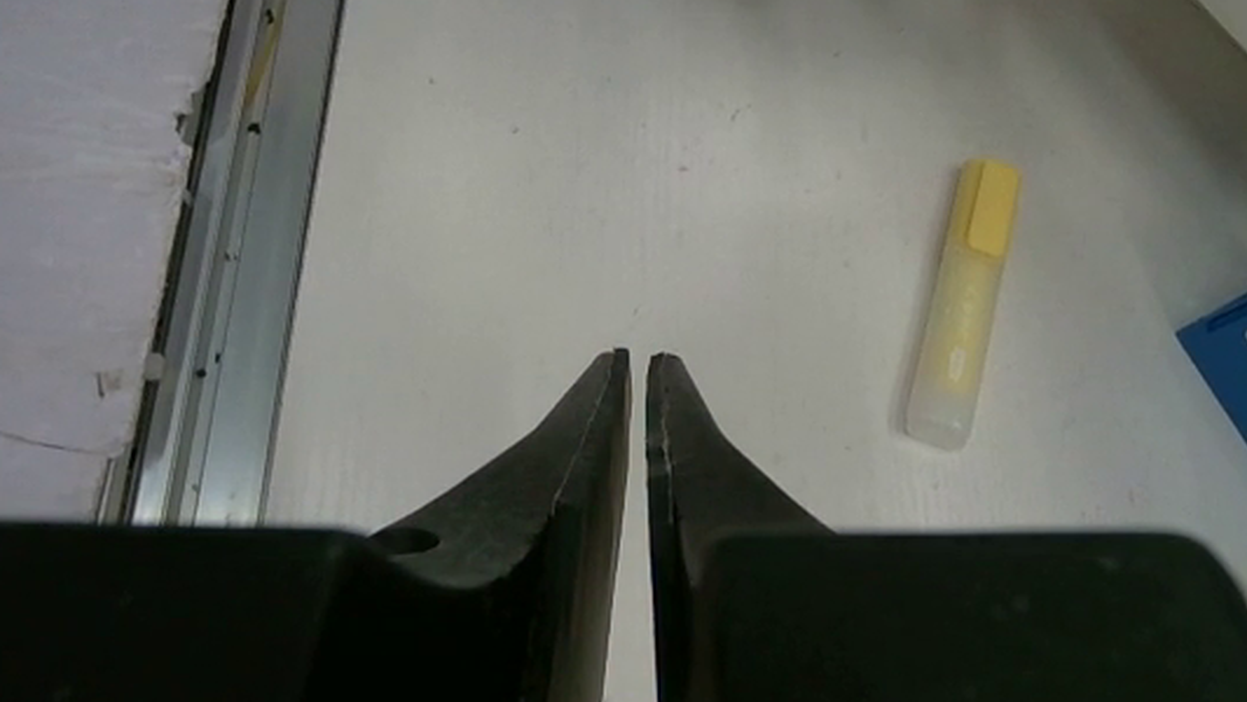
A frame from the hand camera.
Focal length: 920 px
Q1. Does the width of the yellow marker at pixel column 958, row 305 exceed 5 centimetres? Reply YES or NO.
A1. NO

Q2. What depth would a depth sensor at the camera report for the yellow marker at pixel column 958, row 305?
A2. 33.6 centimetres.

